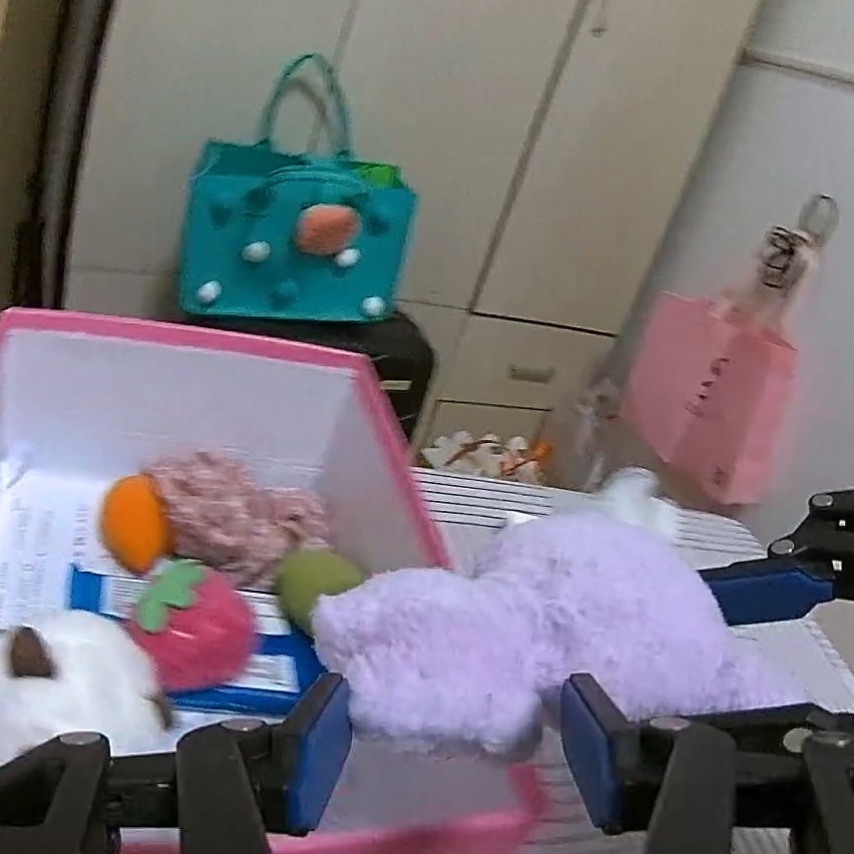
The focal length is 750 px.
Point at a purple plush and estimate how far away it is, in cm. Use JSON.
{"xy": [440, 655], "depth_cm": 16.4}
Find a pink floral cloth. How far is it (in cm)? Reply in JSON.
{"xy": [234, 525], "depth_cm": 35.7}
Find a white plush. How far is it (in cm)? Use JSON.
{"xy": [102, 686], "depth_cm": 23.0}
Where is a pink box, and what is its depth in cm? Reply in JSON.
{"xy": [69, 398], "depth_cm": 36.8}
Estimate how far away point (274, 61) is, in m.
0.88
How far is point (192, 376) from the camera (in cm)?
38.4
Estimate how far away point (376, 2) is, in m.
0.88
